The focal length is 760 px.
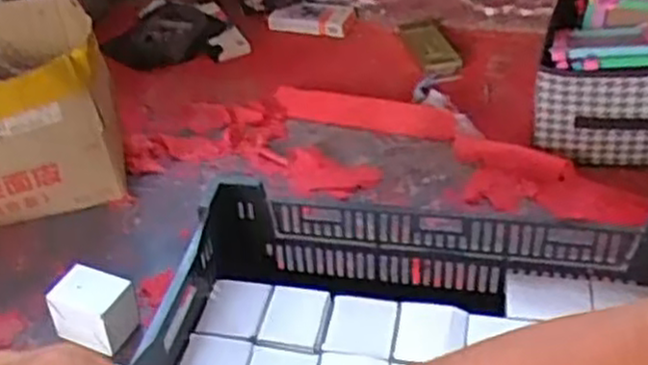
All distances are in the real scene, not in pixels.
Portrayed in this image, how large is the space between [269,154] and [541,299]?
0.555 metres

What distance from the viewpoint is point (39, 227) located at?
114.8 centimetres

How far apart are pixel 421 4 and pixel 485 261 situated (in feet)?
2.808

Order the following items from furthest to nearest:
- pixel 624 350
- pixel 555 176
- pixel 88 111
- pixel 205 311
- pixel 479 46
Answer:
pixel 479 46
pixel 555 176
pixel 88 111
pixel 205 311
pixel 624 350

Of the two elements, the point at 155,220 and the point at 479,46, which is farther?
the point at 479,46

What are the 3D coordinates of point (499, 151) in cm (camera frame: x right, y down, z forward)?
(28.3, -4.9, 127.4)

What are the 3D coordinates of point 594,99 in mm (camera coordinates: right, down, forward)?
(405, -124, 1199)

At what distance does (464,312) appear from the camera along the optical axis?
0.924 m

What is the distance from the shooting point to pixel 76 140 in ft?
3.742

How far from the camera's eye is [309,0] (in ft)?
5.666

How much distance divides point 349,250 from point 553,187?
0.398m

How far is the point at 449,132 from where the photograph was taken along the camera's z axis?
1.382 m

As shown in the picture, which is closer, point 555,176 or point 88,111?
point 88,111

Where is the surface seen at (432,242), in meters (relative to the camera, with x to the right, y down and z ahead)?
(0.135, 0.075, 0.969)

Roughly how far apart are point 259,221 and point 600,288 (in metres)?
0.428

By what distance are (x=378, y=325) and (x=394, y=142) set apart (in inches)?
20.00

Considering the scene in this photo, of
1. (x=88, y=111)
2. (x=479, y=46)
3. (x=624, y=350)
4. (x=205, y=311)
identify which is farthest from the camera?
(x=479, y=46)

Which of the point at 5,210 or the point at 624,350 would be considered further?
the point at 5,210

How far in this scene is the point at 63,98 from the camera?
1107mm

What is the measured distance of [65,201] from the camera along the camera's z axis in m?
1.196

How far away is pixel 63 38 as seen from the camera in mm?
1335

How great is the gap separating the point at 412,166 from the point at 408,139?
59mm

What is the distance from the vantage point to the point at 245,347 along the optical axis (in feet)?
2.886
